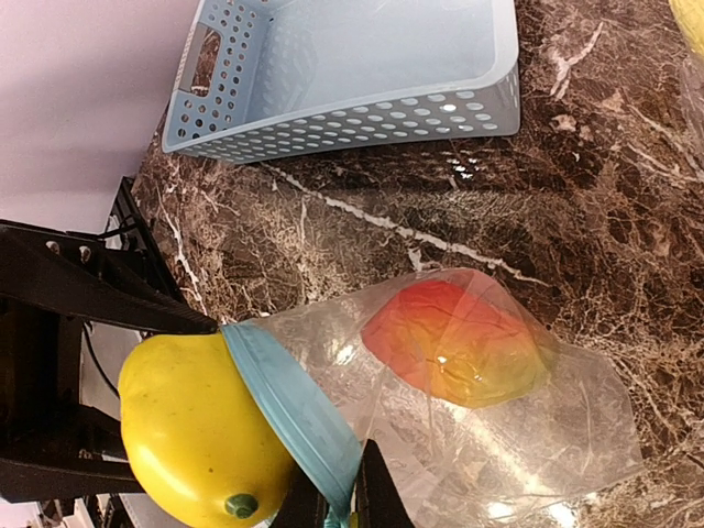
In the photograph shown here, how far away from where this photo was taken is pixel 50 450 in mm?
99

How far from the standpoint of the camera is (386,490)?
0.223 ft

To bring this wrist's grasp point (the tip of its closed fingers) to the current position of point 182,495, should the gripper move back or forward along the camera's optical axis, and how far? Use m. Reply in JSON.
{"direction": "back", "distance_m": 0.024}

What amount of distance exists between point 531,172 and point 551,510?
20.8cm

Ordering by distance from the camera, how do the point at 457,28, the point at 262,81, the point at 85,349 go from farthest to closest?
1. the point at 85,349
2. the point at 262,81
3. the point at 457,28

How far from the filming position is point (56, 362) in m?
0.12

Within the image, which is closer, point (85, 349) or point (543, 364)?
point (543, 364)

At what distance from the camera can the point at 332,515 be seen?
0.07m

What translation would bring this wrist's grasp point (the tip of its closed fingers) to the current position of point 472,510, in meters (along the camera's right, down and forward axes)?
(0.082, 0.104, 0.100)

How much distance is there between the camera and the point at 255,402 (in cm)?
8.0

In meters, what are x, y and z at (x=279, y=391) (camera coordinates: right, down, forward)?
(-0.014, 0.029, 0.082)

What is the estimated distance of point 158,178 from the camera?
1.551ft

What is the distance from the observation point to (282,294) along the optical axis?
1.028 feet

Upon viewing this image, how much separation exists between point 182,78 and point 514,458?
15.63 inches

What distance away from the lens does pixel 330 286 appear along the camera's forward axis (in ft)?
0.93

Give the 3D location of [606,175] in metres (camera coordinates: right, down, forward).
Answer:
(0.151, -0.051, 0.174)

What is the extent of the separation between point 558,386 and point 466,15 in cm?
25.6

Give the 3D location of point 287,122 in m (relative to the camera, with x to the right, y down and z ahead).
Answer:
(-0.033, -0.088, 0.222)

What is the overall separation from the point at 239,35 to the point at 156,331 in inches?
13.97

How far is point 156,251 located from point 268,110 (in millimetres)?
246

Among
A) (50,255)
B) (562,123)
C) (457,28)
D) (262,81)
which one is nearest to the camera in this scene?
(50,255)

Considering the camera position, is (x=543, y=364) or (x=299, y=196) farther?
(x=299, y=196)

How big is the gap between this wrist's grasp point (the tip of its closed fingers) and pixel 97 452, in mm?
117

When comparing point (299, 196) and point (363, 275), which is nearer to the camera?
point (363, 275)

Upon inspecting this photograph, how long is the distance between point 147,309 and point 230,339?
3.2 centimetres

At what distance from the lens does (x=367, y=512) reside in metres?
0.06

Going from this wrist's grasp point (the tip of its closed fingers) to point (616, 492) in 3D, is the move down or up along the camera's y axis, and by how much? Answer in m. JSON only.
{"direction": "down", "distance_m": 0.081}
